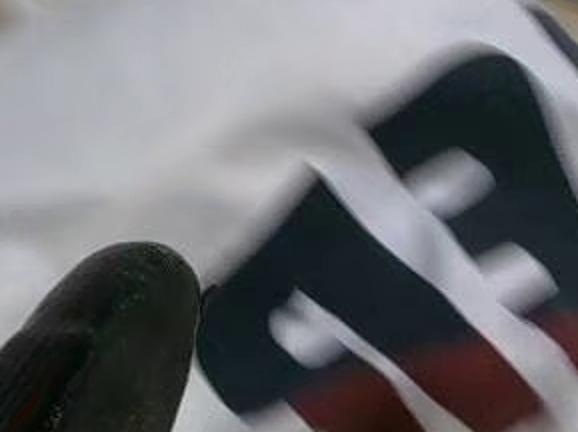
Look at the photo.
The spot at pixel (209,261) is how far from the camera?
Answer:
I'd say 0.185 meters.
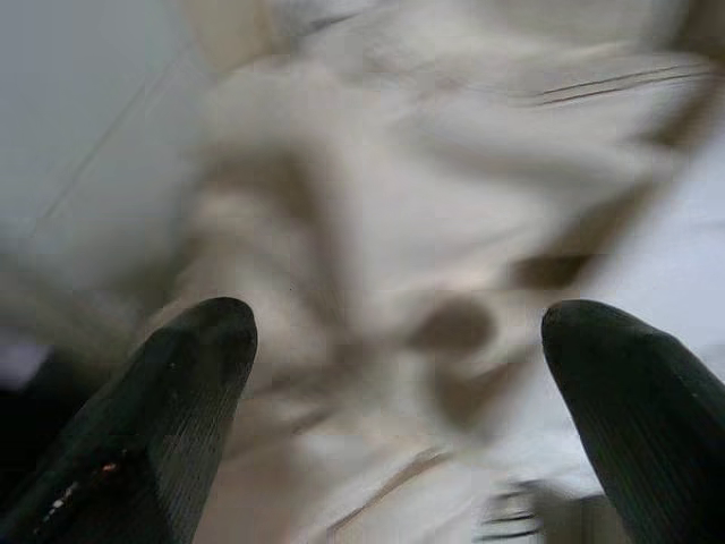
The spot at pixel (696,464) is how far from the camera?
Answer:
I'd say 0.059 meters.
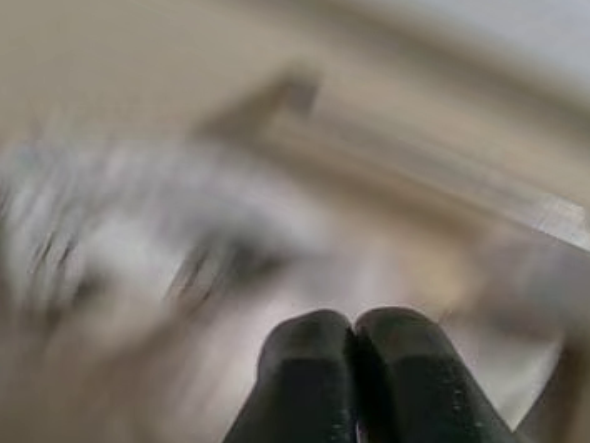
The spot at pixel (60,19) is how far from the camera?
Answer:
I'd say 0.270 meters.
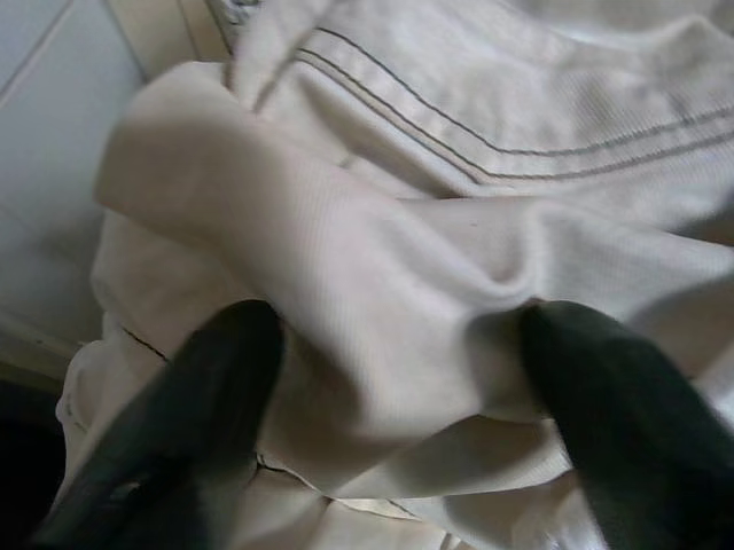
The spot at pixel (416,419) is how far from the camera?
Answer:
I'd say 0.088 meters.
